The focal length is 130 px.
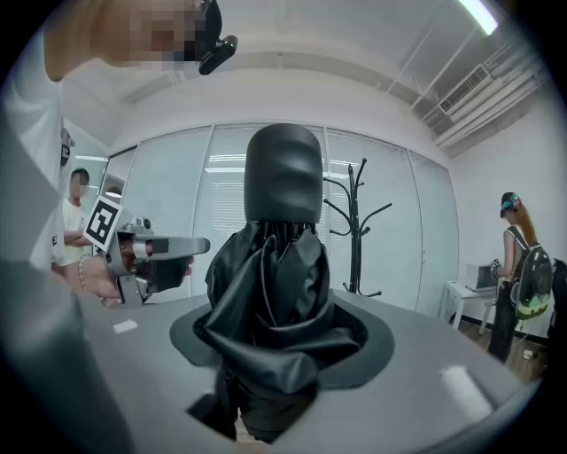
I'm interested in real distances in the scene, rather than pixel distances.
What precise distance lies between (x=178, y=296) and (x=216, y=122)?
2072 millimetres

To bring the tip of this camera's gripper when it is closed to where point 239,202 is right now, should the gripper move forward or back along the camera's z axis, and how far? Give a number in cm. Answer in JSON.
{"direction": "forward", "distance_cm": 114.8}

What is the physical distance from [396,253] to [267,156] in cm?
175.0

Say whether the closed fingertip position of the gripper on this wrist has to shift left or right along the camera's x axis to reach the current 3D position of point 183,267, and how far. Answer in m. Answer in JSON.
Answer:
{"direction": "left", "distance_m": 0.170}

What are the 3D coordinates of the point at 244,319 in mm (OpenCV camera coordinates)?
(-22, 54, 66)

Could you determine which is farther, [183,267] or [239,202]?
[239,202]

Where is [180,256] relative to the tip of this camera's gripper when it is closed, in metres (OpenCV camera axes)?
(-0.141, -0.007, 0.058)

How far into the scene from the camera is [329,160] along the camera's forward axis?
1297 mm

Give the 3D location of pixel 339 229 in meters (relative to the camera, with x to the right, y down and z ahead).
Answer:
(0.548, 0.044, 1.228)

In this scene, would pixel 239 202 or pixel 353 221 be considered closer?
pixel 353 221

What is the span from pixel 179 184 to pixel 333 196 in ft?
5.480

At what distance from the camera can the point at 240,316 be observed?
0.212ft

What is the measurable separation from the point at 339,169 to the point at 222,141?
53.12 inches

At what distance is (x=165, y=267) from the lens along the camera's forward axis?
180 millimetres

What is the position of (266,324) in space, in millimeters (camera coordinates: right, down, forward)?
(-9, 56, 65)

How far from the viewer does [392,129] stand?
4.293 ft

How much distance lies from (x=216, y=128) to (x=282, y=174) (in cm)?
190.6

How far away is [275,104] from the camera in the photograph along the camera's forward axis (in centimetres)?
136.1

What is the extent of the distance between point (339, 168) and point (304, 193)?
144.7 centimetres

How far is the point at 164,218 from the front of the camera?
1.218m

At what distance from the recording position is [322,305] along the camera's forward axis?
0.229 ft

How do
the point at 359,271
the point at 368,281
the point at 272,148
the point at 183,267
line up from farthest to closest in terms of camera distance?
the point at 368,281, the point at 359,271, the point at 183,267, the point at 272,148

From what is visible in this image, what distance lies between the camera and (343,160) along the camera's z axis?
1.298 m

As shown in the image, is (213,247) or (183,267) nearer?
(183,267)

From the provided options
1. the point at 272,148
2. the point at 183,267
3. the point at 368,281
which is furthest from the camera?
the point at 368,281

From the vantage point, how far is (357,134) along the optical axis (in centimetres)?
135.1

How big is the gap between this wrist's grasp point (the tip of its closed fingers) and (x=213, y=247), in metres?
1.291
